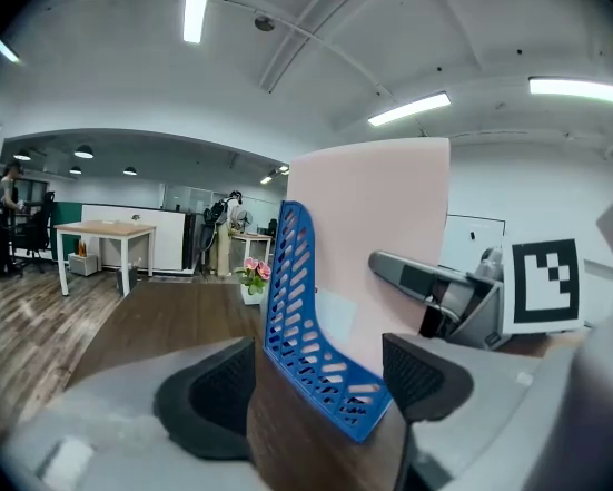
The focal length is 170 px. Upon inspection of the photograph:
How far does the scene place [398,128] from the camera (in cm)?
256.3

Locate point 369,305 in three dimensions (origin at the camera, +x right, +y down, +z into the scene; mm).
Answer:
(76, 72, 186)

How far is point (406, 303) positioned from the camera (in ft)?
0.509

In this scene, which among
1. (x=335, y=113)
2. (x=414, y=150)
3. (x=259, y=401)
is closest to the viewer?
(x=414, y=150)

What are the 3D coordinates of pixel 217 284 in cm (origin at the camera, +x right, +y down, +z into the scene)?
(-33.8, 14.5, 59.0)

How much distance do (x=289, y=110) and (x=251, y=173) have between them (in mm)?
3021

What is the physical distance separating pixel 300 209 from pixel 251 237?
2.716 m

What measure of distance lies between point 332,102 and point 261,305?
3.517 meters

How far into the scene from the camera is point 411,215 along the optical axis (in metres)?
0.161

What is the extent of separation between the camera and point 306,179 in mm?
272

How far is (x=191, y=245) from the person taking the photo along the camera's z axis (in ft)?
7.854

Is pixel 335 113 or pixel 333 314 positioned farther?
pixel 335 113

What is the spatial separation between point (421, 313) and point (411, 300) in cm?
1.7

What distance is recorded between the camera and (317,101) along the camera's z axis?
2.594 m

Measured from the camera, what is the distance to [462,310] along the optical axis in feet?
0.319

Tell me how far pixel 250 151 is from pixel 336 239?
2.921 m

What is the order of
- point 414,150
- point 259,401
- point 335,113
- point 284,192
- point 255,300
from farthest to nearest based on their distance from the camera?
1. point 284,192
2. point 335,113
3. point 255,300
4. point 259,401
5. point 414,150

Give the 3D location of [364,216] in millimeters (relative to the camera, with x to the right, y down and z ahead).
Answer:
(72, -37, 201)

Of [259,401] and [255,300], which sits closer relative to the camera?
[259,401]

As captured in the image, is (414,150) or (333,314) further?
(333,314)

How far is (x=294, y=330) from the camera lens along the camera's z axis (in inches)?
9.71

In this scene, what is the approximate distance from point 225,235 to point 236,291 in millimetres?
2263

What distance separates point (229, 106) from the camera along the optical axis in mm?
2187
